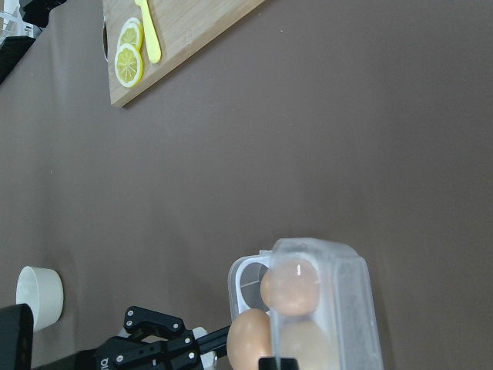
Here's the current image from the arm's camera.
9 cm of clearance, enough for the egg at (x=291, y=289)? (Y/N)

Y

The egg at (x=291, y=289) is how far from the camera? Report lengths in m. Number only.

0.241

